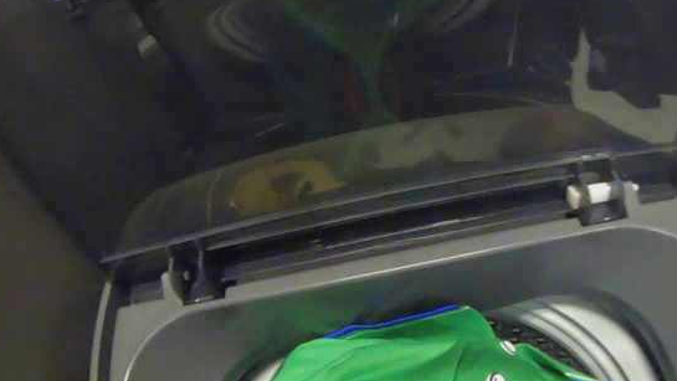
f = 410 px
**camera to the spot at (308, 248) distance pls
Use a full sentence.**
From the lens, the spot at (308, 248) is about 210 millimetres away.

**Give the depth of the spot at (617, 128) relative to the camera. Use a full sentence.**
In this image, the depth of the spot at (617, 128) is roughly 175 millimetres.

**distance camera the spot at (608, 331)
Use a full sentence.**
The spot at (608, 331) appears at a camera distance of 171 millimetres.

